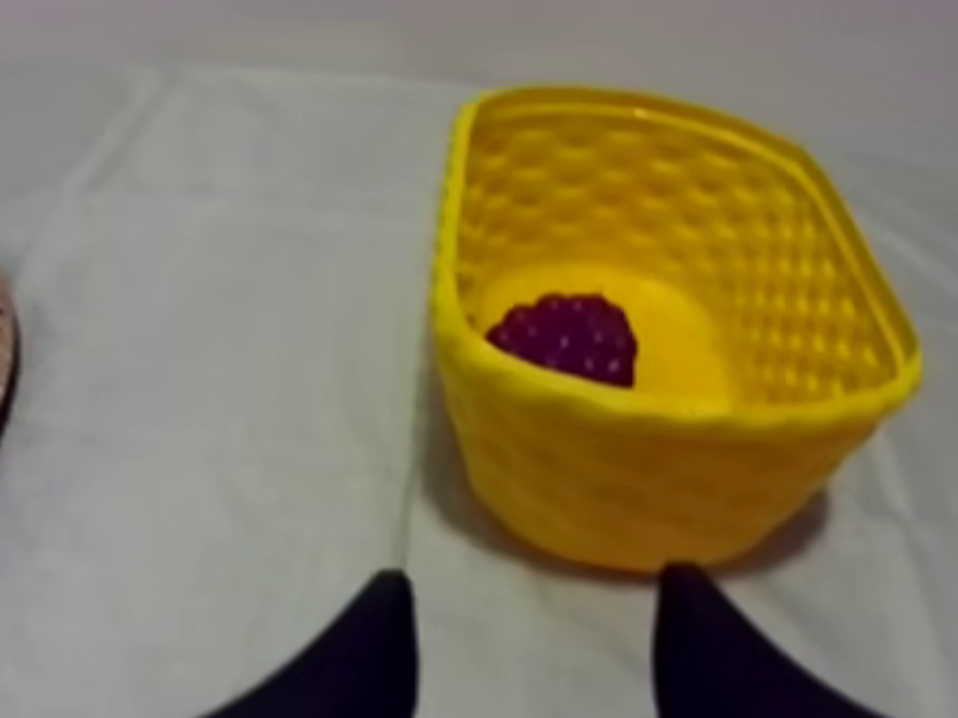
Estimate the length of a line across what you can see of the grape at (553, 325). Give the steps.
True size ≈ 5.9 cm
Edges: (505, 313), (635, 348)
Apparent size = √((635 - 505)² + (348 - 313)²) = 135 px
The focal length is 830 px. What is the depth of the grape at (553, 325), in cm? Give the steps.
Depth = focal length · true size / apparent size = 830 · 5.9 / 135 = 36.3 cm
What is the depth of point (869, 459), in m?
0.401
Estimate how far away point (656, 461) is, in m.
0.264
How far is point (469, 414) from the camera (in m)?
0.279
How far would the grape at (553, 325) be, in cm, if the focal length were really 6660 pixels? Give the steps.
Depth = focal length · true size / apparent size = 6660 · 5.9 / 135 = 291.1 cm
